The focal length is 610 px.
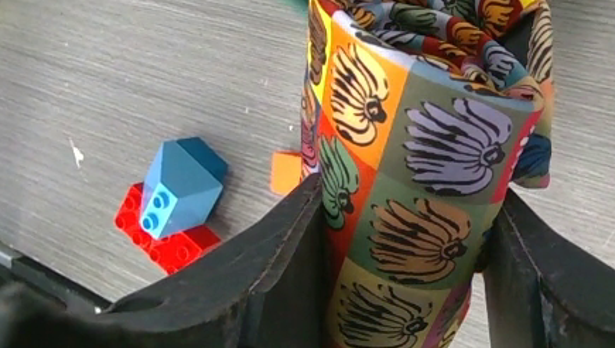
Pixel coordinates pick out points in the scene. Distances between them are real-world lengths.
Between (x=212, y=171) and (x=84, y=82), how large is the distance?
146mm

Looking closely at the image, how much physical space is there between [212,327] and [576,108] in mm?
267

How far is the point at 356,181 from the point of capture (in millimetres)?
112

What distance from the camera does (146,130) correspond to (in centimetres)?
45.4

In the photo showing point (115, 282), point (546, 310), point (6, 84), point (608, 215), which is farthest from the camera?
point (6, 84)

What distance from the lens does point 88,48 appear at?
1.558 ft

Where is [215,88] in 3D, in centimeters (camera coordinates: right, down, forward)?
(-5.8, -5.6, 41.2)

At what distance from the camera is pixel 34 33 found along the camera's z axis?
0.51m

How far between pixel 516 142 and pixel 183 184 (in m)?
0.29

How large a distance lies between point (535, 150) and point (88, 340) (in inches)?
3.94

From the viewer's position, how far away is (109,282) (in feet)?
1.63

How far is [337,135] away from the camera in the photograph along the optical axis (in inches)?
4.51

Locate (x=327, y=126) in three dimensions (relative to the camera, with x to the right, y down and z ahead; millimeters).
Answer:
(4, -9, 119)

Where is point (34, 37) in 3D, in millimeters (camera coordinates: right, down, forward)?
(-207, -107, 507)

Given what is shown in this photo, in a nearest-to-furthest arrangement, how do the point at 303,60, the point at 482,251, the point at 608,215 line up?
the point at 482,251 < the point at 608,215 < the point at 303,60

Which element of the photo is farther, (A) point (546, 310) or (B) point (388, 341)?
(B) point (388, 341)

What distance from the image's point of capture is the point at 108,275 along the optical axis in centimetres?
49.8

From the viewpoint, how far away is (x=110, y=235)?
1.605 ft

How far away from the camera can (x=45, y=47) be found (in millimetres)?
501

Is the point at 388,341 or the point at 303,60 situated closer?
the point at 388,341

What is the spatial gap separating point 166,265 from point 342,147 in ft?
1.02

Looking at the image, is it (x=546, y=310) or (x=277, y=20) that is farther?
(x=277, y=20)

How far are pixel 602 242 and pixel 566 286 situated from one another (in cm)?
23.8
